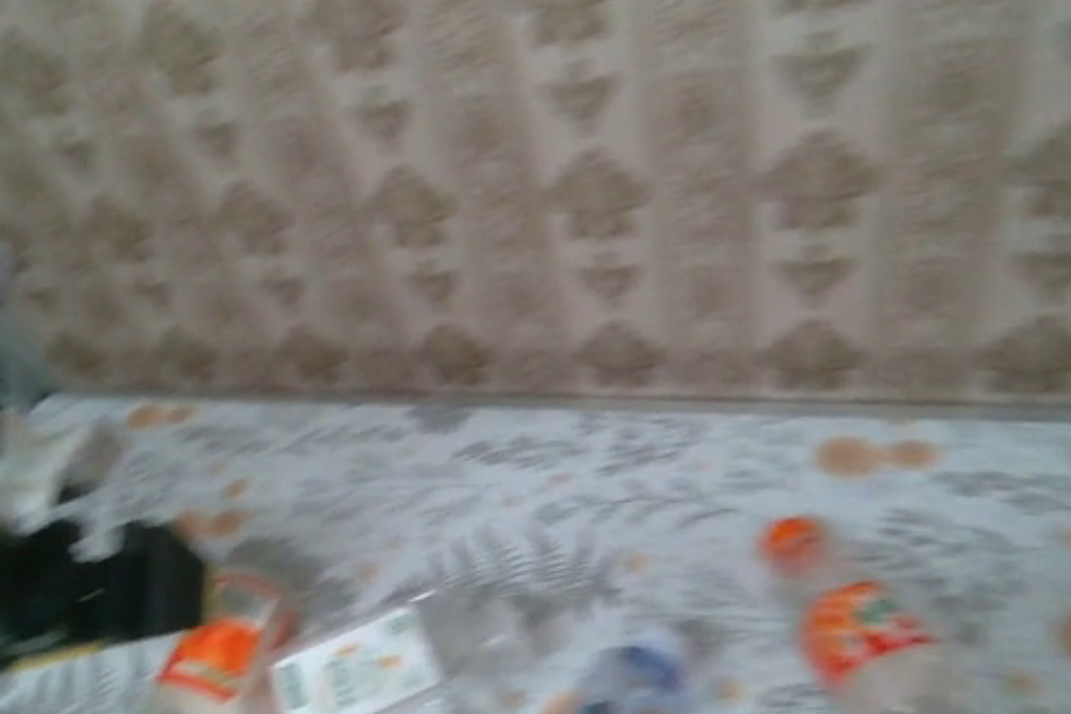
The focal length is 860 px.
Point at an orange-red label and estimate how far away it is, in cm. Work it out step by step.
Pixel: (856, 626)
Endpoints: (804, 650), (899, 608)
Apparent span = sqrt((899 - 804)**2 + (650 - 608)**2) = 104 px
Real span ~ 5.1 cm
Depth = focal length * real span / apparent span = 860 * 5.1 / 104 = 42.2 cm
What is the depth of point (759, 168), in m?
0.54
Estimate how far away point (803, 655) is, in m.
0.48
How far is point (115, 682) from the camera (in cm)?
58.4
